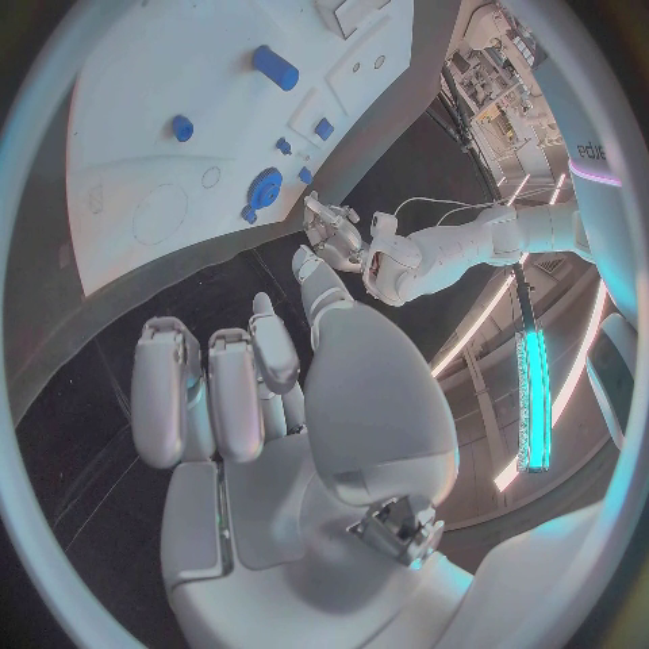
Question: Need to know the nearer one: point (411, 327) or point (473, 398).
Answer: point (411, 327)

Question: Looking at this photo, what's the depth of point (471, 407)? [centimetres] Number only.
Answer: 193.8

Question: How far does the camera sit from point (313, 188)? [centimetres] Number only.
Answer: 40.5

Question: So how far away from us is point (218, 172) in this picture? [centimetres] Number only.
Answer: 16.1

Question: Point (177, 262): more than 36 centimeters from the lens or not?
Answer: No

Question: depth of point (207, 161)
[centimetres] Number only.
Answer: 13.8

